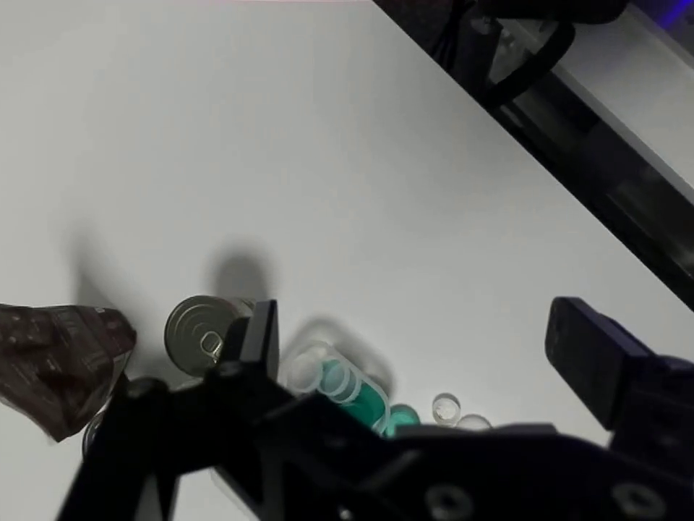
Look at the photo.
Quick one: depth of the table at 332,181? Measure in centimetres. Round it. Write numbers in words. fifty-five centimetres
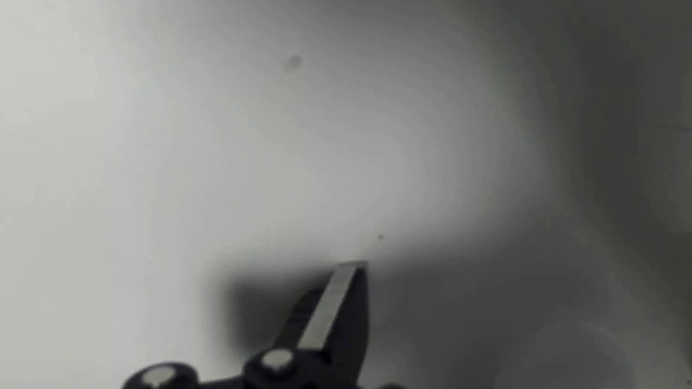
Quick one: depth of the faint pale disc at 566,379? Measure in centimetres. Round it. Write numbers in words. seventeen centimetres
